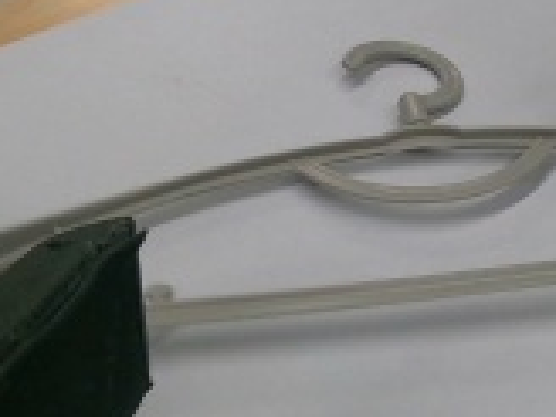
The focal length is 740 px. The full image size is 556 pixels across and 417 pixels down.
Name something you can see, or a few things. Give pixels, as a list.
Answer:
- hanger (411, 167)

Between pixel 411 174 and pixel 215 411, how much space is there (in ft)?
0.468

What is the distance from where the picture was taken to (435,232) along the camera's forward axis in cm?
30.6

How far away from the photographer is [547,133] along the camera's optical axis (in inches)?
13.55

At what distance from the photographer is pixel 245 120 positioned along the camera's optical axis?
37.1cm

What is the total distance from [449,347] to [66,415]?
0.204 meters

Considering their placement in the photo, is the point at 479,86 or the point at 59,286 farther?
the point at 479,86

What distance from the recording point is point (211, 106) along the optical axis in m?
0.382

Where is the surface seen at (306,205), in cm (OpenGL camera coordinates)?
(1.4, 0.2, -32.4)

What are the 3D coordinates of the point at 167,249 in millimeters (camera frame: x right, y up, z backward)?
(-44, -17, -311)

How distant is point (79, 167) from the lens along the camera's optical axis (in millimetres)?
353

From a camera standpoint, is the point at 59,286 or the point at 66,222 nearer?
the point at 59,286

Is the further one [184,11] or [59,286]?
[184,11]

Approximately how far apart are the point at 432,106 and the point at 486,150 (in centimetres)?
4.0

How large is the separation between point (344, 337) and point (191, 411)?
6.0 cm

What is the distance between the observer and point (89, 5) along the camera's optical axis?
49.3cm

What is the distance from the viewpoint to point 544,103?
36.6 cm

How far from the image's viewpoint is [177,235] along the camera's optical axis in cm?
31.6
